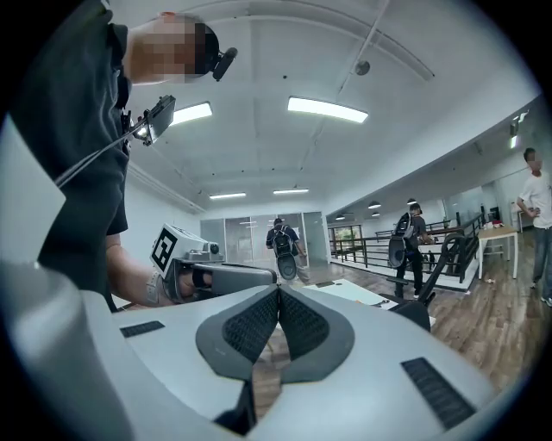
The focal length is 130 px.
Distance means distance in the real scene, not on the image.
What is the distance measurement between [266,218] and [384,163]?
13.881ft

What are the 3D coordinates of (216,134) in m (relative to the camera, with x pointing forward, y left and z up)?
(2.494, 1.435, 1.947)

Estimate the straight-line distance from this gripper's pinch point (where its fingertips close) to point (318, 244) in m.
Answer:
5.46

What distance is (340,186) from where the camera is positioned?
14.072 feet

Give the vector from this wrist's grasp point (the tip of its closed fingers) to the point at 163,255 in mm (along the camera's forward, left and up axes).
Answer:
(40, 158, 2)

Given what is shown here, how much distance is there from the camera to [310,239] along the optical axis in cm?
522.4

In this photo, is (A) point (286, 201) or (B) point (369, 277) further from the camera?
(A) point (286, 201)

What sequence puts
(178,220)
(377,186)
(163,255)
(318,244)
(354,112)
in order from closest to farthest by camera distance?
1. (163,255)
2. (354,112)
3. (377,186)
4. (178,220)
5. (318,244)

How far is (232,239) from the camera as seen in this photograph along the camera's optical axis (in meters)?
4.90

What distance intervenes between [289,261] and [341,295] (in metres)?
1.70

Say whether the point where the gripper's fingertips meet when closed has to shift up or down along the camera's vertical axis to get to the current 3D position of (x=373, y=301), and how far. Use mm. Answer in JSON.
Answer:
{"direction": "down", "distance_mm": 444}

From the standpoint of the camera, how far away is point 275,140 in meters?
2.99

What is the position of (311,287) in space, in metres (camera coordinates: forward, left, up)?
(1.075, -0.295, -0.607)

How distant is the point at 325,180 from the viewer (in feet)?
17.48

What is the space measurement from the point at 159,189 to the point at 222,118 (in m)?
2.32

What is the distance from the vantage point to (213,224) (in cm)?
490.8

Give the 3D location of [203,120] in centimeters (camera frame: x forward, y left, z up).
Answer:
(202.4, 152.8, 201.6)

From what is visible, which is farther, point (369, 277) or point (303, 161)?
point (303, 161)

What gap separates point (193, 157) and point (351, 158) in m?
4.61

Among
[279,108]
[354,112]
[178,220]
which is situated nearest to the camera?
[354,112]

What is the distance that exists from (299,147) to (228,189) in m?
3.13

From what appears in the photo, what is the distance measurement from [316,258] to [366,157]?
404.3cm

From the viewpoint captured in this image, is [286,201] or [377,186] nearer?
[377,186]

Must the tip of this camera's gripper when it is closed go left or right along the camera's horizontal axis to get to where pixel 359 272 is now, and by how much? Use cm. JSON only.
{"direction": "right", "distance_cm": 232.6}

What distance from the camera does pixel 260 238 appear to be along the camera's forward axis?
5.03m

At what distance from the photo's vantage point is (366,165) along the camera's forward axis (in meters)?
2.92

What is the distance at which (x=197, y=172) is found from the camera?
373.2 centimetres
